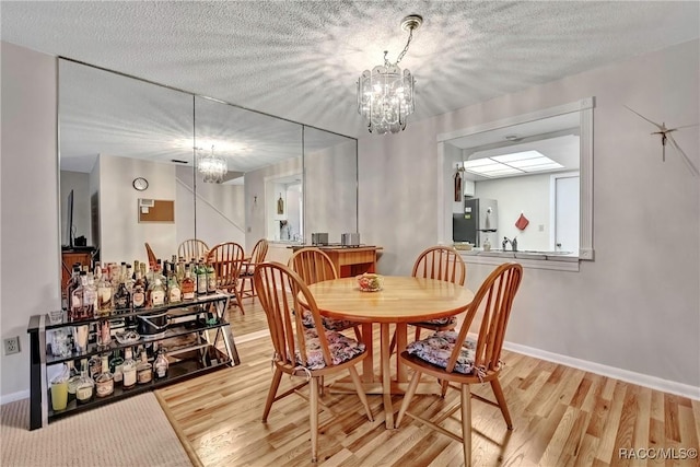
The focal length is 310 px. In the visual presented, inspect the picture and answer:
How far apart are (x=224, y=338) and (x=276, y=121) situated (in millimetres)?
2254

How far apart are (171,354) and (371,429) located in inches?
67.5

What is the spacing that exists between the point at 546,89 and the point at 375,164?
6.26 ft

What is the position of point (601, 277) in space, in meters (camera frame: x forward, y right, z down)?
(2.35, 1.89, 0.33)

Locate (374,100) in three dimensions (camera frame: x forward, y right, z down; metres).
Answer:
(2.03, 0.16, -0.87)

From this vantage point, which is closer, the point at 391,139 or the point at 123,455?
the point at 123,455

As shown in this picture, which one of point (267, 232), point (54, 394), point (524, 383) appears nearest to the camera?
point (54, 394)

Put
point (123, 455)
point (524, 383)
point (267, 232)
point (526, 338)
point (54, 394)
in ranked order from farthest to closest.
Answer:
point (267, 232), point (526, 338), point (524, 383), point (54, 394), point (123, 455)

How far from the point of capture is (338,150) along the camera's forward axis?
4.11 meters

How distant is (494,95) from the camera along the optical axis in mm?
2822

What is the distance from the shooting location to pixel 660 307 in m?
2.12

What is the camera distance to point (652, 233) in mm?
2135

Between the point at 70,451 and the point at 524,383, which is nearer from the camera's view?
the point at 70,451

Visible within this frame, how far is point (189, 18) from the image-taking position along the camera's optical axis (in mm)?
1753

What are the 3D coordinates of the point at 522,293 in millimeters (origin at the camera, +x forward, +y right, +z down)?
(2756, 1517, 530)

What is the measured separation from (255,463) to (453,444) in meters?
0.96

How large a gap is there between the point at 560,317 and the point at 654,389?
66 centimetres

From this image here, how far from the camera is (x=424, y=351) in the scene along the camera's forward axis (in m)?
1.61

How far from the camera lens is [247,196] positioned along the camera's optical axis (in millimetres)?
3250

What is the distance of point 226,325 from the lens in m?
2.54

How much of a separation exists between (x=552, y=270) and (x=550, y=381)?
867mm

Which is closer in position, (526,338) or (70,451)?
(70,451)

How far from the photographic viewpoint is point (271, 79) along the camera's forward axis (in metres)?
2.50
